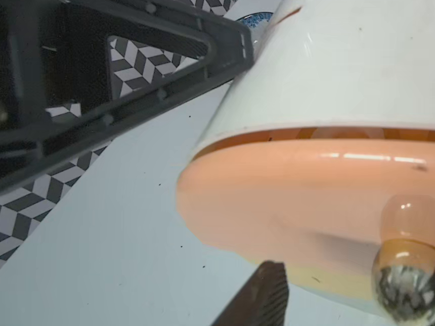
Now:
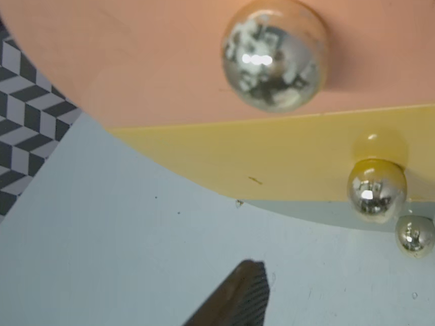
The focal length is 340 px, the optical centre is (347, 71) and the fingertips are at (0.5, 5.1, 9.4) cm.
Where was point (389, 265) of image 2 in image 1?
out of view
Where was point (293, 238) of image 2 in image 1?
[317, 311]
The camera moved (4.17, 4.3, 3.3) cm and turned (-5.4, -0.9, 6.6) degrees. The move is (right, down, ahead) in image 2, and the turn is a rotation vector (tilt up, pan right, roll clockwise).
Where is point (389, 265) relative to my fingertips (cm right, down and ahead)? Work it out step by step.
Same point in image 1: out of view, so can't triangulate
Depth by eye ~ 23.1 cm
Right of the camera ~ 2.8 cm
Down from the camera ~ 12.3 cm
Offset = (right, down, depth) - fingertips = (2.8, 12.3, 23.1) - (0.5, 5.1, 9.4) = (2.3, 7.2, 13.7) cm
Between the fingers? no
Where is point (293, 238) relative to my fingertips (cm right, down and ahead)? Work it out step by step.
Same point in image 1: (317, 311)
Lens distortion: small
With the camera's turn undone = (317, 311) rotated by (5.4, 0.9, -6.6) degrees = (348, 267)
Parallax in x = 348 - 293 = 55 px
Pixels from centre = 348 - 347 = 1 px
Depth = (focal length * move right - pixels from centre * move ahead) / parallax = (340 * 4.17 - 1 * 3.3) / 55 = (1417.8 - 3.3) / 55 = 1414.5 / 55 = 25.7 cm
Right of the camera ~ -4.1 cm
Down from the camera ~ 11.9 cm
Offset = (right, down, depth) - fingertips = (-4.1, 11.9, 25.7) - (0.5, 5.1, 9.4) = (-4.6, 6.8, 16.3) cm
Between the fingers? no
